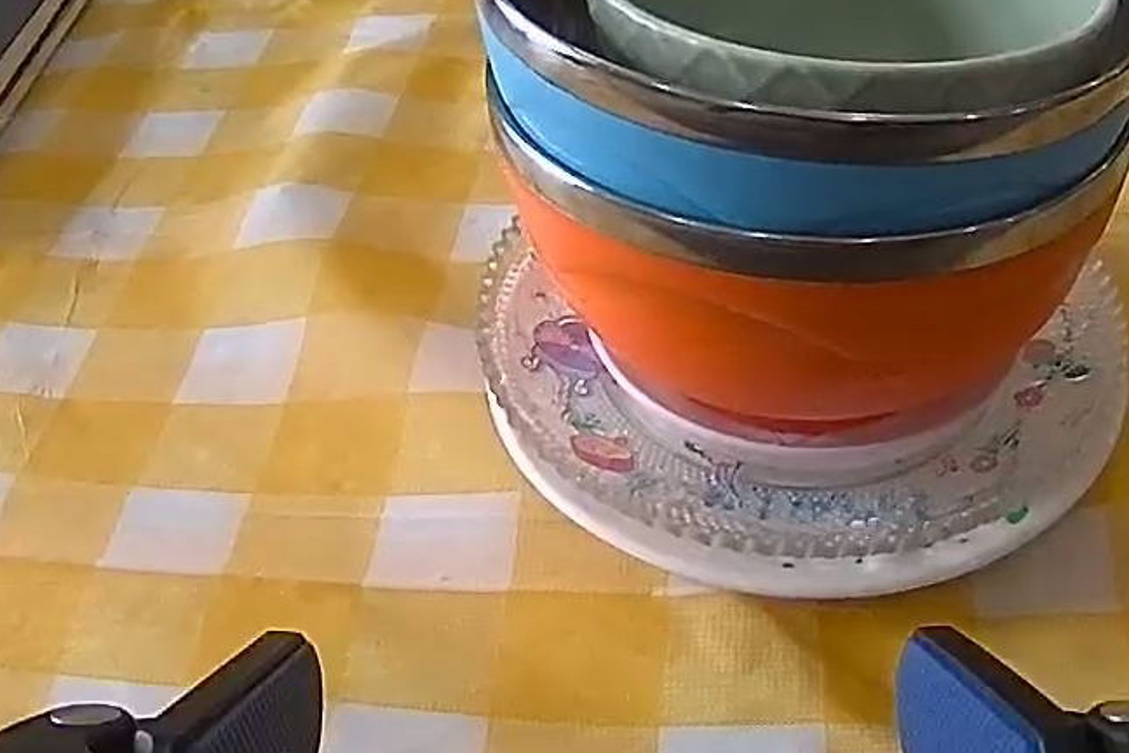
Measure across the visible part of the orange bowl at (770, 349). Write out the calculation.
Actual size ~ 9.1 cm
Edge pixels: (559, 286), (1071, 287)
Apparent size = sqrt((1071 - 559)**2 + (287 - 286)**2) = 512 px
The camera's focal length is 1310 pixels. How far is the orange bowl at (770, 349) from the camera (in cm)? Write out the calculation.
Distance from the camera = focal length * actual size / apparent size = 1310 * 9.1 / 512 = 23.3 cm
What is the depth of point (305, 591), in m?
0.255
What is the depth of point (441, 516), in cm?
26.7
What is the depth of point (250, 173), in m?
0.372
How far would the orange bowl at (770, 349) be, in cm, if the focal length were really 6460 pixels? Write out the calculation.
Distance from the camera = focal length * actual size / apparent size = 6460 * 9.1 / 512 = 114.8 cm
